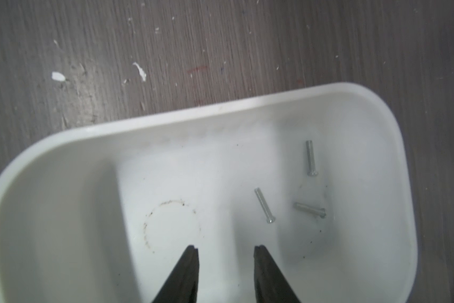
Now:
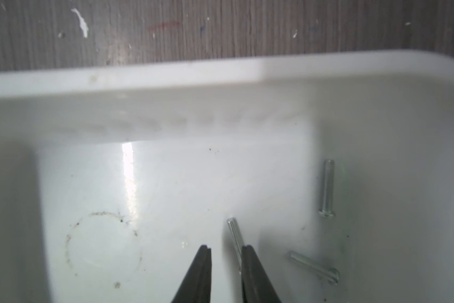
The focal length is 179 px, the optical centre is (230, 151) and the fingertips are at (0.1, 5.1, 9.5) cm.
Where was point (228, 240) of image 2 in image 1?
[257, 203]
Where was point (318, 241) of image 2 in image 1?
[311, 193]
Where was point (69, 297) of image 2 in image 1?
[149, 271]
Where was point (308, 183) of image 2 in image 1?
[298, 157]
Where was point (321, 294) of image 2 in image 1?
[317, 227]
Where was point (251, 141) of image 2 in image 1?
[261, 136]
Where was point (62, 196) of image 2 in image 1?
[137, 195]
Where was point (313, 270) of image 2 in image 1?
[311, 211]
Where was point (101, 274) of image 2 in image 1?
[172, 247]
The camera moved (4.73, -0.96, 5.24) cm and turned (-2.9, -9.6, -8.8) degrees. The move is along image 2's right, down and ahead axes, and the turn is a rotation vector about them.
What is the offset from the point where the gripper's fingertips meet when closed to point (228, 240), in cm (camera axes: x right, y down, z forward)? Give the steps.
Same point in image 1: (257, 203)
Lens distortion: small
With the camera's turn undone = (257, 203) rotated by (2.9, 9.6, 8.8) degrees = (280, 201)
Shift in x = 280 - 228 = 52 px
Pixels from centre = 280 - 230 = 50 px
Depth = (focal length * move right - pixels from centre * move ahead) / shift = (179 * 4.73 - 50 * 5.24) / 52 = (846.67 - 262) / 52 = 584.67 / 52 = 11.2 cm
Right of the camera: about -0.1 cm
Down from the camera: about 5.2 cm
From the fingertips = (right, down, depth) - fingertips = (-0.1, 5.2, 11.2) - (0.1, 5.1, 9.5) = (-0.2, 0.1, 1.7) cm
Between the fingers? maybe
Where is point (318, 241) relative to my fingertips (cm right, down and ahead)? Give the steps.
Same point in image 1: (311, 193)
Lens distortion: small
With the camera's turn undone = (311, 193) rotated by (2.9, 9.6, 8.8) degrees = (341, 202)
Shift in y = 202 - 241 = -39 px
Pixels from centre = 202 - 151 = 51 px
Depth = (focal length * move down - pixels from centre * move ahead) / shift = (179 * (-0.96) - 51 * 5.24) / (-39) = (-171.84 - 267.24) / (-39) = -439.08 / (-39) = 11.3 cm
Right of the camera: about 5.6 cm
Down from the camera: about 5.3 cm
From the fingertips = (right, down, depth) - fingertips = (5.6, 5.3, 11.3) - (0.1, 5.1, 9.5) = (5.5, 0.2, 1.8) cm
Between the fingers? no
